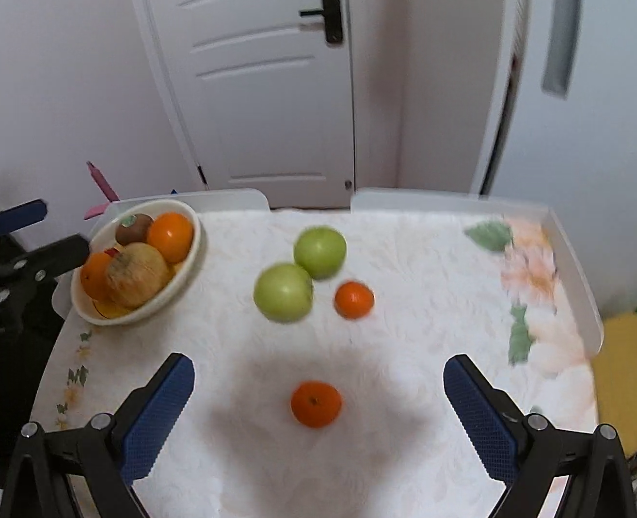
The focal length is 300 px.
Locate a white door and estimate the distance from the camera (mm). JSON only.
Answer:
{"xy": [262, 63], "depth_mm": 929}

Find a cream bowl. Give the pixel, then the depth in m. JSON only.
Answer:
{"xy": [192, 257], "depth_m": 0.295}

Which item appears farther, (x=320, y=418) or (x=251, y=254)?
(x=251, y=254)

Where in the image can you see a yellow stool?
(631, 379)

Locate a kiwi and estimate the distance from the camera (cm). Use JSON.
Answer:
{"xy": [133, 228], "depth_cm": 33.0}

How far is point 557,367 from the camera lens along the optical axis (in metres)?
0.206

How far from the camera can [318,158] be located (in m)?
1.259

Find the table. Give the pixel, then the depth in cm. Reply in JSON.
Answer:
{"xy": [413, 428], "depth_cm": 20.0}

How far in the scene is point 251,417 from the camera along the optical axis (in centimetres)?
21.7

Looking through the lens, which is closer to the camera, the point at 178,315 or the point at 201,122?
the point at 178,315

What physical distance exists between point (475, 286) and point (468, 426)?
0.762ft

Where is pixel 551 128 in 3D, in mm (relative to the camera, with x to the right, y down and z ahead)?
(315, -181, 281)

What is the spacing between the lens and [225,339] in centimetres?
26.7

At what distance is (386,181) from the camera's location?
1.310 meters

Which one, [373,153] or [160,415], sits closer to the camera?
[160,415]

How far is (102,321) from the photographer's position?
0.249m

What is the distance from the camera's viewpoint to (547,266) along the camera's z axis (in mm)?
283

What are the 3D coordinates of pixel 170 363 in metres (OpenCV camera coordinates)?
(-0.052, 0.036, 0.091)

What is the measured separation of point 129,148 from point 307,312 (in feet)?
3.456

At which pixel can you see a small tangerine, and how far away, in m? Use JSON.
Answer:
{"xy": [353, 300], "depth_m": 0.255}

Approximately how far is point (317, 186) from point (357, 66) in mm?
609

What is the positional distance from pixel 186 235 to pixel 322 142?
3.312ft

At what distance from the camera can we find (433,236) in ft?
1.077
